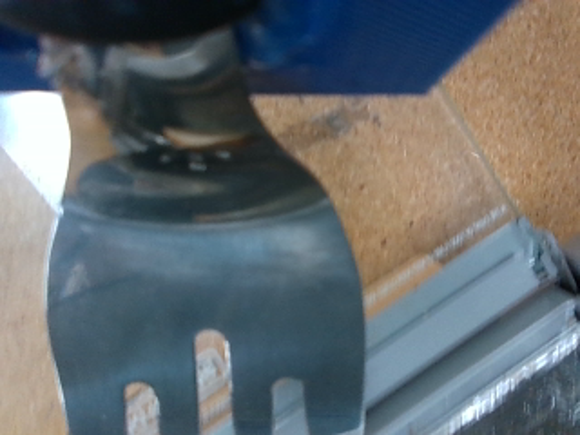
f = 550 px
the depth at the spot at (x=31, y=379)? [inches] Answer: 9.4
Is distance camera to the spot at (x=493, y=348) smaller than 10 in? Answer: yes
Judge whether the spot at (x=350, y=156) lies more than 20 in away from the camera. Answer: no
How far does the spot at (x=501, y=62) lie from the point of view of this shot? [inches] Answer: 9.8
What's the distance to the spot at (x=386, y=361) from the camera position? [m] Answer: 0.187
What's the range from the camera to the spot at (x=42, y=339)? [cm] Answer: 23.8
